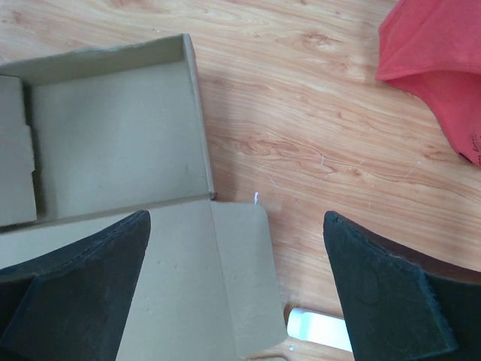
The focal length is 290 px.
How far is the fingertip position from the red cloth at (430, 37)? 30 centimeters
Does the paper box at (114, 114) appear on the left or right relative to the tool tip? left
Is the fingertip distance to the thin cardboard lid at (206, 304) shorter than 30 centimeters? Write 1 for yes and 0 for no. 1
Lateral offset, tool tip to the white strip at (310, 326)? 8 centimeters right
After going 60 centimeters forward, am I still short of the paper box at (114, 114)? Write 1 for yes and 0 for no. 0
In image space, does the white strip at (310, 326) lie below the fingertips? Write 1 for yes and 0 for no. 1
